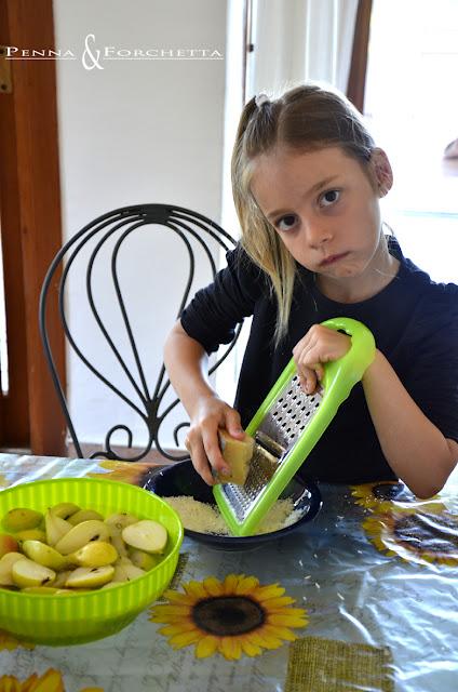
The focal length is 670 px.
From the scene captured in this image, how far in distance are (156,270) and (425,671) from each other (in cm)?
152

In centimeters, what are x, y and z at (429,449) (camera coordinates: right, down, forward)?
(25, 13, 82)

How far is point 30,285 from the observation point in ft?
6.53

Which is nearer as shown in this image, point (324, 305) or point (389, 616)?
point (389, 616)

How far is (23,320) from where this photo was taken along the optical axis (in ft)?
7.04

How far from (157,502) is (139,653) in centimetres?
14

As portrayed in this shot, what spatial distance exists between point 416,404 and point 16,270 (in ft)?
5.21

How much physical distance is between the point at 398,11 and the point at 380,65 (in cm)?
14

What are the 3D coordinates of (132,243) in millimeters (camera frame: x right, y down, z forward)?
(-279, -294, 1922)

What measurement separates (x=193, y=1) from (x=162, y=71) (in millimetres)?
191

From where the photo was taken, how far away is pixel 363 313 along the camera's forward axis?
3.29ft

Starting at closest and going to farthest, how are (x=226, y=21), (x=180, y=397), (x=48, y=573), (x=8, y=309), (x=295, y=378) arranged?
(x=48, y=573), (x=295, y=378), (x=180, y=397), (x=226, y=21), (x=8, y=309)

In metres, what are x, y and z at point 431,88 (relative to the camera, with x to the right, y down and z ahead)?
(0.59, -0.76, 1.96)

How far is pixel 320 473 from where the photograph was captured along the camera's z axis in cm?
104

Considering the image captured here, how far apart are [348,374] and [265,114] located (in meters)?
0.41

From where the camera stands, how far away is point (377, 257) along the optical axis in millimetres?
1002

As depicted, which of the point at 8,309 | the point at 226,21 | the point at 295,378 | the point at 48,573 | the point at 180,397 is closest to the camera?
the point at 48,573

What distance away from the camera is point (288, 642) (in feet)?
1.89

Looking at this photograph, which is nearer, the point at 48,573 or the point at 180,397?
the point at 48,573

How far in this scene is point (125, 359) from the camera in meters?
2.03

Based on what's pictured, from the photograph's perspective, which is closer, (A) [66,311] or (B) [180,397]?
(B) [180,397]

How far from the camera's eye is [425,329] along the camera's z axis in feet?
3.11

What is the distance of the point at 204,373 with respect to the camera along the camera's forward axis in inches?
41.9
